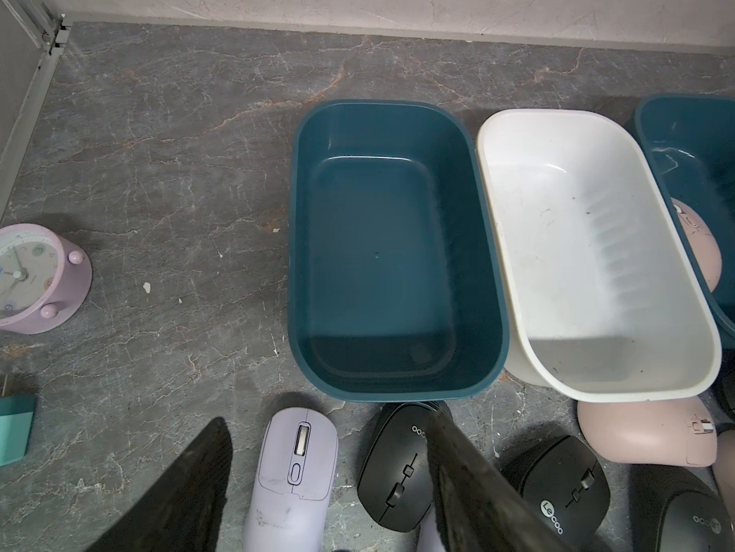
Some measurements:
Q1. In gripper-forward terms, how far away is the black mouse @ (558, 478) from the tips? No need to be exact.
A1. About 3 inches, forward only.

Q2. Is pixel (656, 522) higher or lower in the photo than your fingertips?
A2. In the photo, pixel (656, 522) appears lower than the fingertips.

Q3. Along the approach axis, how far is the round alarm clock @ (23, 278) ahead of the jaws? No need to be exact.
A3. I'd say 6 inches.

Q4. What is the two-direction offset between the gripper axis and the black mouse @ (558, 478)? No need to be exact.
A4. Needs 7 inches right and 6 inches down to point at the black mouse @ (558, 478).

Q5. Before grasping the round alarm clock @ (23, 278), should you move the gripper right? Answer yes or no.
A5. No.

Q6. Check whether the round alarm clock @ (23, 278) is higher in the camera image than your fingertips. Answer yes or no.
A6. Yes.

